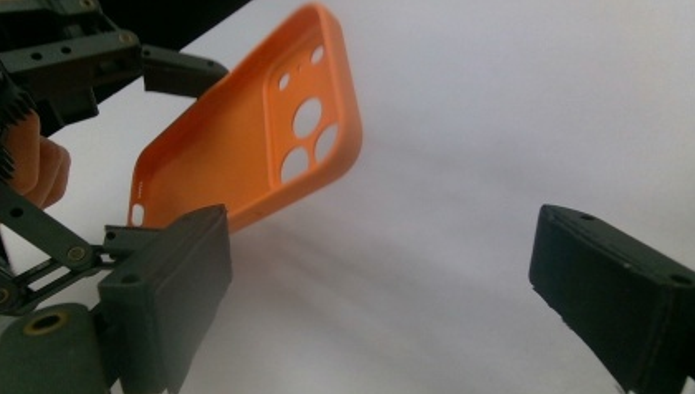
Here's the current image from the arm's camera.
Distance of the surface at (575, 265) from camera < 0.15 meters? Write 1 for yes and 0 for no.
1
From where the camera is, is the surface at (671, 315) the more distant one compared to the case seen at (252, 139)? Write 1 for yes and 0 for no.
0
Along the viewing direction, how far away is the surface at (412, 186) (meters)? A rough figure will do. Number only.
0.23
Could you estimate how far the surface at (234, 371) is from the camera (meters)? A rough figure will do. Number only.
0.19
Could you estimate how far the surface at (464, 91) is from the camera (meters)? A rough figure will do. Number only.
0.27
How far apart are the surface at (671, 315) and the case seen at (252, 139) in real space, point to point (meters)? A rough figure will do. Number only.
0.15
How far away does the surface at (596, 308) sit from the point where this was shot (meters)? A rough figure will do. Number only.
0.07
What's the camera depth reading for the surface at (159, 196) (meters)? A rough figure will do. Number only.
0.21
